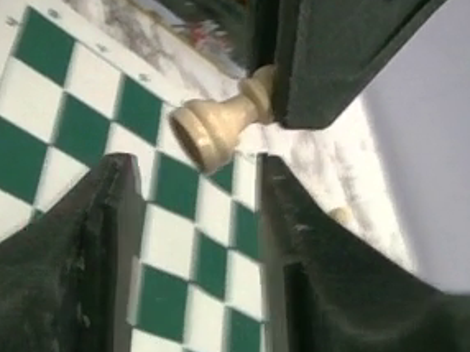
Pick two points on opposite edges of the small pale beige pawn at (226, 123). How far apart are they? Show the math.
Physical size ≈ 2.1 cm
Edges: (182, 146), (271, 102)
Apparent size = sqrt((271 - 182)^2 + (146 - 102)^2) = 99 px
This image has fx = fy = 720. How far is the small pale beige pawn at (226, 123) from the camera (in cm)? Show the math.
Depth = focal length * physical size / apparent size = 720 * 2.1 / 99 = 15.3 cm
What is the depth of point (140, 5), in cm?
48.5
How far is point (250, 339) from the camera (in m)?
0.45
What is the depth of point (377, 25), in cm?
15.6
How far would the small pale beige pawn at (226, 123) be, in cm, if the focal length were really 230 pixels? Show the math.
Depth = focal length * physical size / apparent size = 230 * 2.1 / 99 = 4.9 cm
